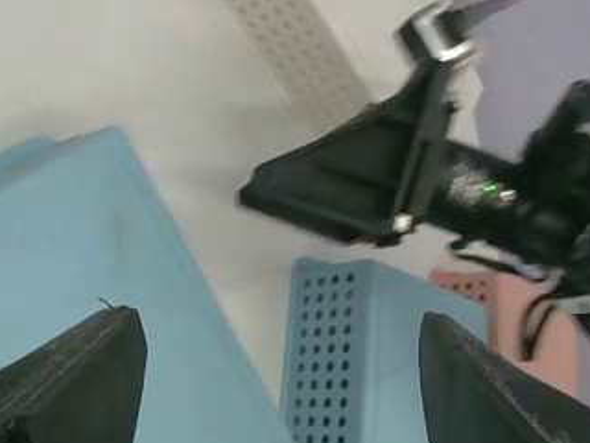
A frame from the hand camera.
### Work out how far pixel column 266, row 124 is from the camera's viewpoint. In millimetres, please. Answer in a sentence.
The camera sees pixel column 266, row 124 at a depth of 655 mm.

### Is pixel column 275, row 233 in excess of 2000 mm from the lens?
Nope.

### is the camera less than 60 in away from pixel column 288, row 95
Yep.

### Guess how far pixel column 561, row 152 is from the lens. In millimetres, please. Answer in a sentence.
Pixel column 561, row 152 appears at a camera distance of 400 mm.

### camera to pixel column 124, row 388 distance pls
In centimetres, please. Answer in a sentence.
Pixel column 124, row 388 sits 13 cm from the camera.

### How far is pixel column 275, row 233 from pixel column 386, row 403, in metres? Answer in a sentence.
The segment joining pixel column 275, row 233 and pixel column 386, row 403 has a length of 0.17 m.

